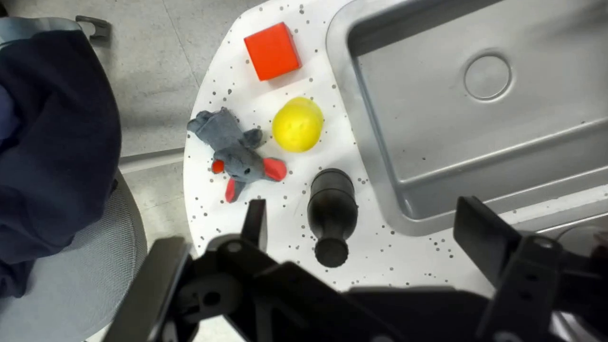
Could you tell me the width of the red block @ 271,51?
The estimated width of the red block @ 271,51 is 1.2 inches.

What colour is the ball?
Yellow

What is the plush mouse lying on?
The white speckled surface

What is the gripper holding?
Nothing

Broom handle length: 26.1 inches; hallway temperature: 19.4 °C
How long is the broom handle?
26.1 inches

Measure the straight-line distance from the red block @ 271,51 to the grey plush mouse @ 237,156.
The distance from the red block @ 271,51 to the grey plush mouse @ 237,156 is 3.0 inches.

